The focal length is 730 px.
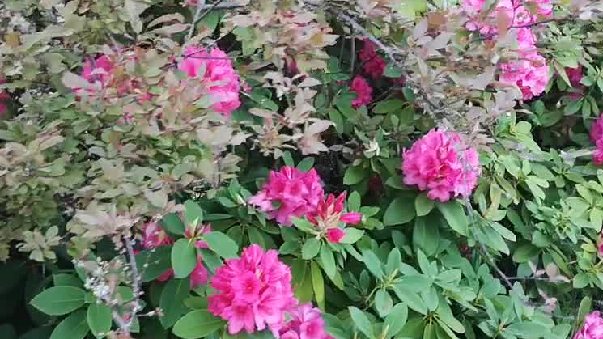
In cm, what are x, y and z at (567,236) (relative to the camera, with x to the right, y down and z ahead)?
(88, 22, 243)

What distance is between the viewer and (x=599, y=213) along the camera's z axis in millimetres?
2520

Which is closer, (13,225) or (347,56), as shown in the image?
(13,225)

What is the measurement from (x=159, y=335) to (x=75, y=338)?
8.7 inches

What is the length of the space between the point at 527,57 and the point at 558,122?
1223 millimetres

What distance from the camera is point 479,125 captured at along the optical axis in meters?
1.74

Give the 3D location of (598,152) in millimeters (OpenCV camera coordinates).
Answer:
(1128, -63, 2817)

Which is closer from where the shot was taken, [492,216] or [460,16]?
[460,16]

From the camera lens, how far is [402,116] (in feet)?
6.98

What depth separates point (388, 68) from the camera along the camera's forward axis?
6.24 ft

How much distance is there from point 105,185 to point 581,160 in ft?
7.20

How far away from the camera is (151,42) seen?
1647 mm

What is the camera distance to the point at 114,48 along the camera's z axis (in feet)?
5.12

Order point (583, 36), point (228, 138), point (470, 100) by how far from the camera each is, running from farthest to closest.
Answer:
point (583, 36) > point (470, 100) > point (228, 138)

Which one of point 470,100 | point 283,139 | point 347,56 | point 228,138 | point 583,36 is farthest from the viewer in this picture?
point 583,36

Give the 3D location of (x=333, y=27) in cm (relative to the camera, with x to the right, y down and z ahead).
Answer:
(9, -42, 217)

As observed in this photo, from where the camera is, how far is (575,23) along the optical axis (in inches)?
103

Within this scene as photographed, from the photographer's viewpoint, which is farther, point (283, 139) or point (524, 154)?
point (524, 154)

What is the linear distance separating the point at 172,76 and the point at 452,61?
71 cm

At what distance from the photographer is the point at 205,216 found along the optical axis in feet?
5.72

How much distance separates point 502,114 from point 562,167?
0.87 metres

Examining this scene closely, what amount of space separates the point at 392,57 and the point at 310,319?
25.8 inches

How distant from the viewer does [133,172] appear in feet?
4.30
